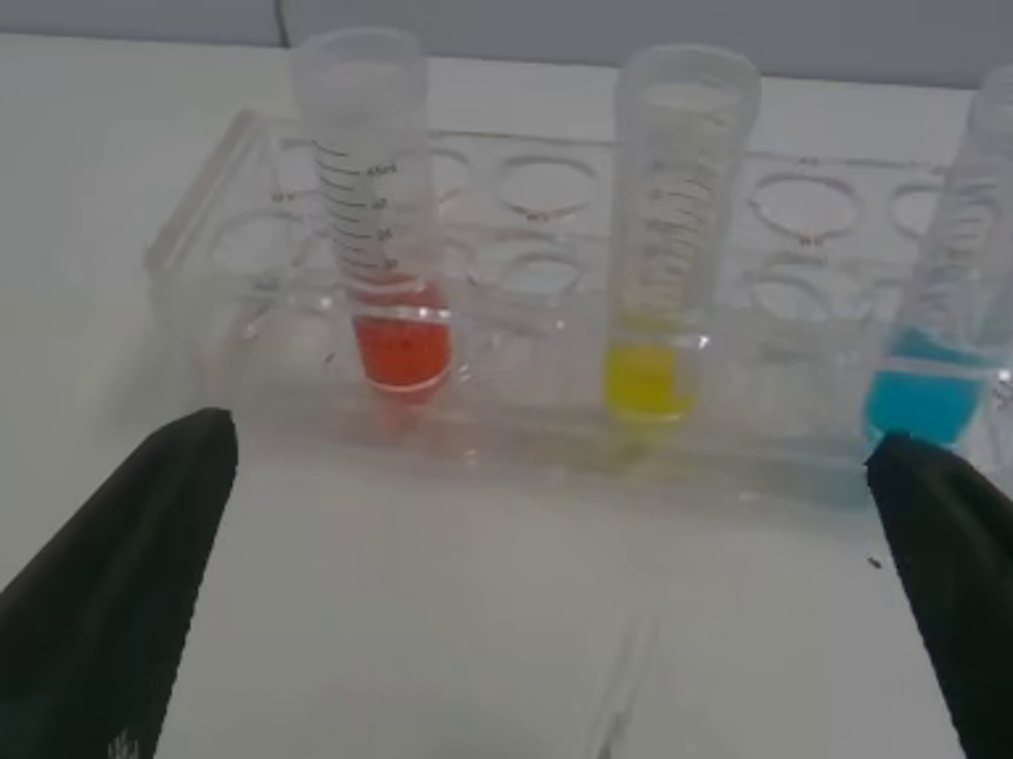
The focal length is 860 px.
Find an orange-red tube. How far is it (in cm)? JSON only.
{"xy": [382, 226], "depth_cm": 21.3}
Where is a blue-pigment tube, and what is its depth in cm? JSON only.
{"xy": [977, 265], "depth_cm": 19.7}
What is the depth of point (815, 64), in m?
0.400
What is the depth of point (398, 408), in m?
0.293
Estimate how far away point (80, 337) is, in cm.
33.0
